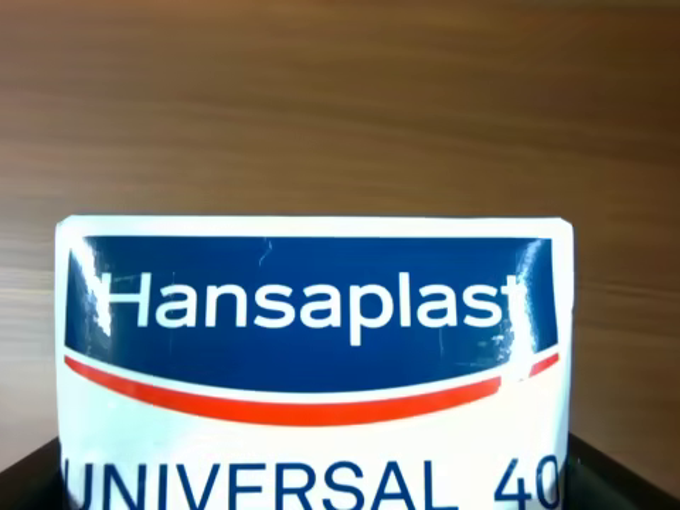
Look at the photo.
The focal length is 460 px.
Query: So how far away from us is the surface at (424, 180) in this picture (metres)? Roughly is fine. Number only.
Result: 0.31
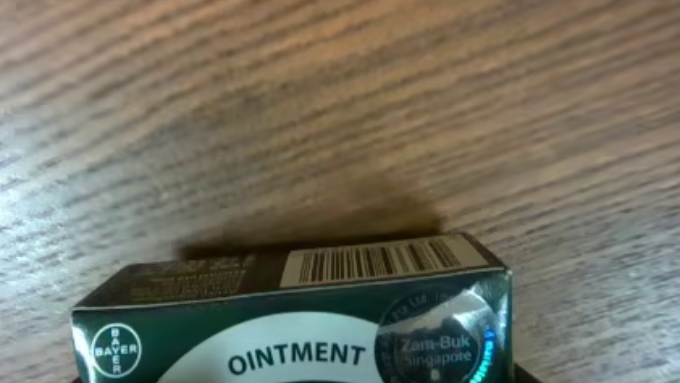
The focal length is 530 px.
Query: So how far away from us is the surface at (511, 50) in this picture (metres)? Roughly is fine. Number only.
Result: 0.10
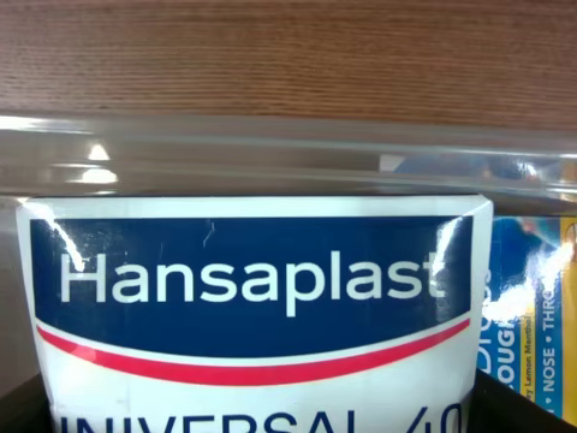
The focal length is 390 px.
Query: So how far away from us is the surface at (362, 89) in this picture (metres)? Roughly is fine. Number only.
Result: 0.18
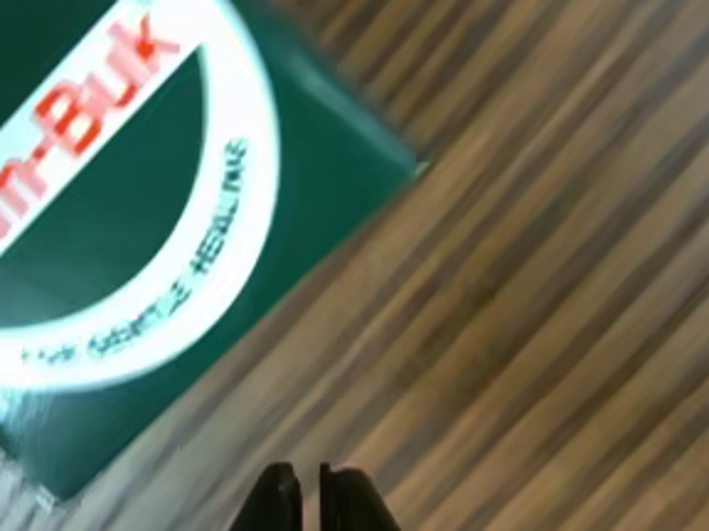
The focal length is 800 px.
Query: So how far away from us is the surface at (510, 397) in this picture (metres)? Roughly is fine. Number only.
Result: 0.12
